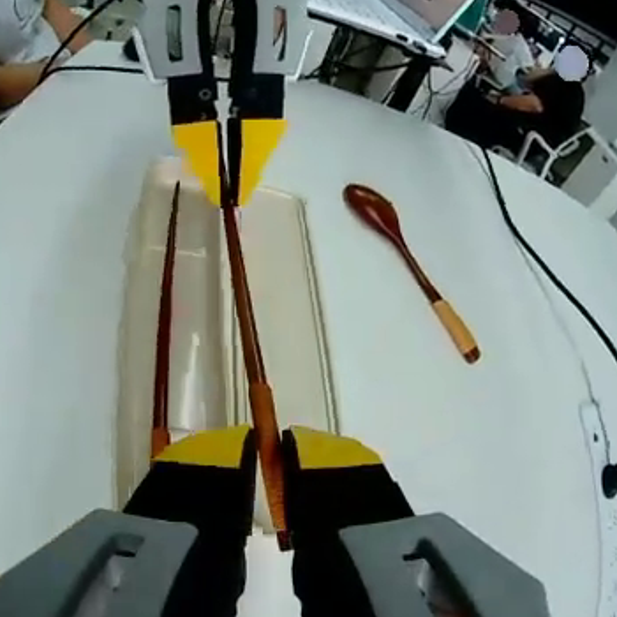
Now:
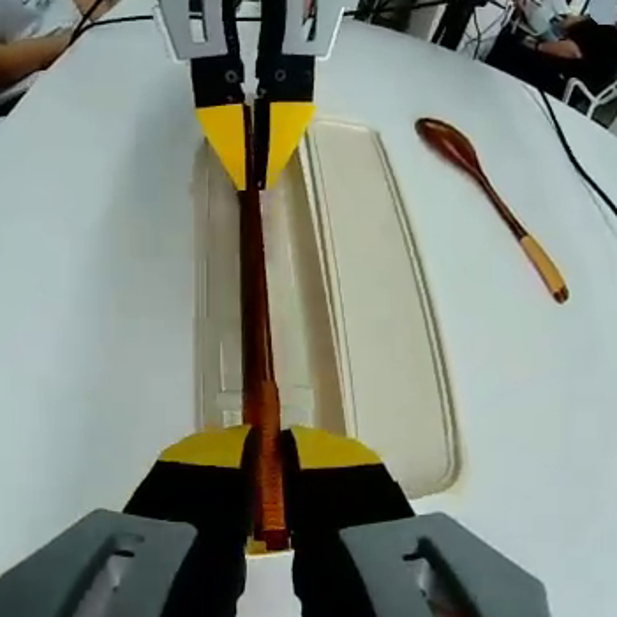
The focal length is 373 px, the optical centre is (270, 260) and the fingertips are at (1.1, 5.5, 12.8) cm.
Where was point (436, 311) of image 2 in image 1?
[335, 380]
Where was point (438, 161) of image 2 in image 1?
[360, 228]
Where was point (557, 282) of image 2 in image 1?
[469, 344]
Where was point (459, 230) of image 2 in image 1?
[370, 297]
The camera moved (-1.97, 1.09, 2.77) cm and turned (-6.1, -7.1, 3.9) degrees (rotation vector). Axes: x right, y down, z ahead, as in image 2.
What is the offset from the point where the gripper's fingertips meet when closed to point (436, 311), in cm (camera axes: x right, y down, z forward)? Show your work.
Same point in image 1: (335, 380)
Lens distortion: too large to triangulate
Estimated depth ≈ 18.3 cm
Right of the camera ≈ 8.8 cm
Down from the camera ≈ 2.7 cm
From the fingertips = (right, down, depth) - fingertips = (8.8, 2.7, 18.3) - (1.1, 5.5, 12.8) = (7.7, -2.8, 5.5) cm
If I closed now, would that point be between the fingertips? no
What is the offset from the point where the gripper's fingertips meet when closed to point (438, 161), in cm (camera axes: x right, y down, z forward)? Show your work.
Same point in image 1: (360, 228)
Lens distortion: too large to triangulate
Estimated depth ≈ 25.7 cm
Right of the camera ≈ 12.8 cm
Down from the camera ≈ -7.6 cm
From the fingertips = (right, down, depth) - fingertips = (12.8, -7.6, 25.7) - (1.1, 5.5, 12.8) = (11.7, -13.1, 12.9) cm
If I closed now, would that point be between the fingertips? no
